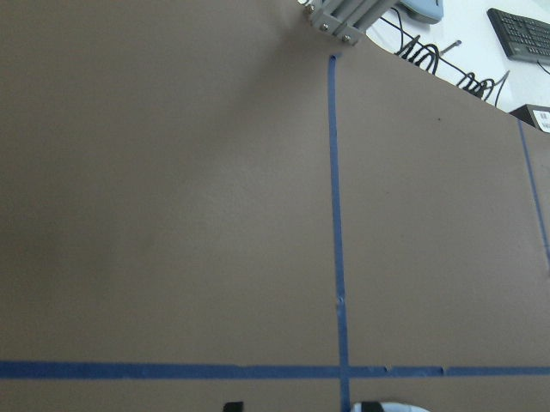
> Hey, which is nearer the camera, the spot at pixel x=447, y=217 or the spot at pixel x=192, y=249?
the spot at pixel x=192, y=249
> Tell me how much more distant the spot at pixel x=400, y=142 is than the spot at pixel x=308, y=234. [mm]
114 mm
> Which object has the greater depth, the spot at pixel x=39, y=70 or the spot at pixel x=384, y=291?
the spot at pixel x=384, y=291
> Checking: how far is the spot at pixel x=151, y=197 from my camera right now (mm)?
297 mm
